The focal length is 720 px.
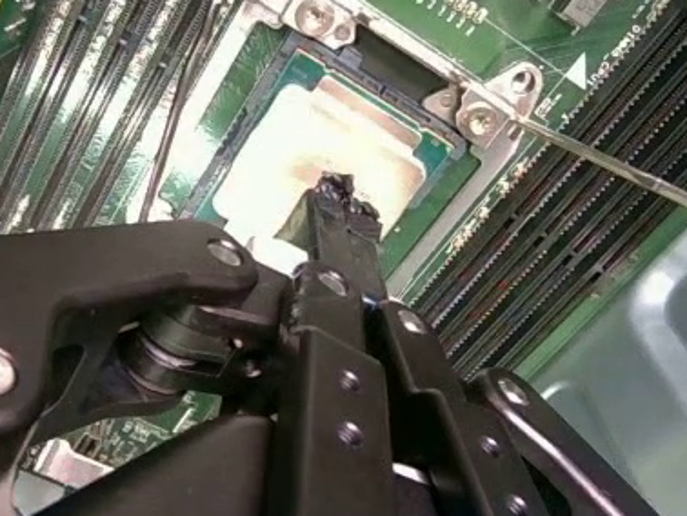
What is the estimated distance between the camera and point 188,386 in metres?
0.11

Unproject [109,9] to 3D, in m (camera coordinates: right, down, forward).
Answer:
(-0.053, -0.056, 0.160)

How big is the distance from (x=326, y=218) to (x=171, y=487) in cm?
9.1

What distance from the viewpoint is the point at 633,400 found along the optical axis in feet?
0.62

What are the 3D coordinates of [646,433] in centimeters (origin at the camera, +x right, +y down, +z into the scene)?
(7.3, 4.3, 18.0)

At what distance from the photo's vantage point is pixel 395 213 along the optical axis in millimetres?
183

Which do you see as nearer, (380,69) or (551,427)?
(551,427)

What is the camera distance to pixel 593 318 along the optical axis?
21.1cm

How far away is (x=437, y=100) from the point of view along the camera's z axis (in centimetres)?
17.6

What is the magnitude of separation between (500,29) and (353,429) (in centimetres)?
11.7

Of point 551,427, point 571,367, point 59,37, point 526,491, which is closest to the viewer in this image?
point 526,491

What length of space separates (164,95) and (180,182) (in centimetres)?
2.3

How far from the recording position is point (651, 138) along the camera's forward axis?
7.29 inches

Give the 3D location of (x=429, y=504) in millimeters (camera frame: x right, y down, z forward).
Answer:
(11, 31, 92)

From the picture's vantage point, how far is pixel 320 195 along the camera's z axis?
0.538 feet

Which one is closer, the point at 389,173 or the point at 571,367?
the point at 389,173

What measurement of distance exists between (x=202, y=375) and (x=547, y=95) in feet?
0.37

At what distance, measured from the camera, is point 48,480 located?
23.0cm

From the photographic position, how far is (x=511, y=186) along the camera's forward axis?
0.19 m

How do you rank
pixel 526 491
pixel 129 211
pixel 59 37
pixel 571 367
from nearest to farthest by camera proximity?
pixel 526 491 < pixel 59 37 < pixel 129 211 < pixel 571 367

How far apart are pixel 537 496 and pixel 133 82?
0.13 m

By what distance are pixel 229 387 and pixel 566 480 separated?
5.3 centimetres
